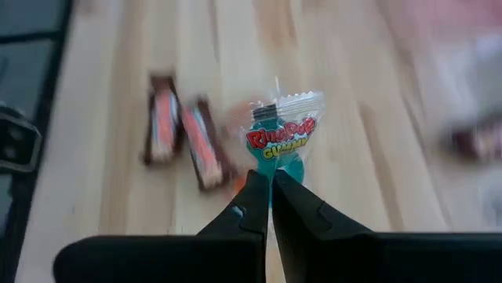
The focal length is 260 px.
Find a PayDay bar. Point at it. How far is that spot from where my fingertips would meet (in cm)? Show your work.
Where the fingertips would meet: pixel (274, 184), depth ≈ 10.9 cm
PayDay bar: pixel (212, 163), depth ≈ 21.1 cm
Ahead = object depth − fingertip depth = 21.1 − 10.9 = 10.2 cm
Right of the fingertips ≈ -4.2 cm
Down from the fingertips ≈ 0.1 cm
Straight-line distance = √(ahead² + right² + down²) = √(10.2² + (-4.2)² + 0.1²) = 11.0 cm
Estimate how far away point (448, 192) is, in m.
0.21
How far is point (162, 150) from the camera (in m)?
0.23
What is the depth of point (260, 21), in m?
0.29
